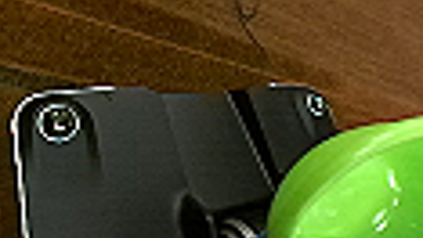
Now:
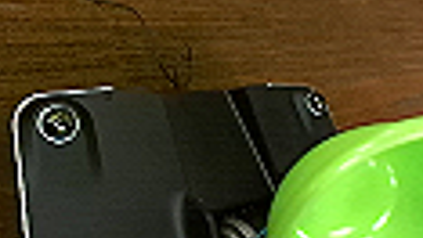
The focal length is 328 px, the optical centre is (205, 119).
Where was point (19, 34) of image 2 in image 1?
out of view
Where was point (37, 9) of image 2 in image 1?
out of view
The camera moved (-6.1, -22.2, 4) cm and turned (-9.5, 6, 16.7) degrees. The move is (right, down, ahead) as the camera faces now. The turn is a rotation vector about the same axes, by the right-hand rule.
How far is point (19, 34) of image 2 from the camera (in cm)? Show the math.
Match in image 1: out of view, so can't triangulate
Depth by eye ≈ 77.7 cm
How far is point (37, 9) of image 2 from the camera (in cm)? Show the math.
Match in image 1: out of view, so can't triangulate
Depth by eye ≈ 81.2 cm
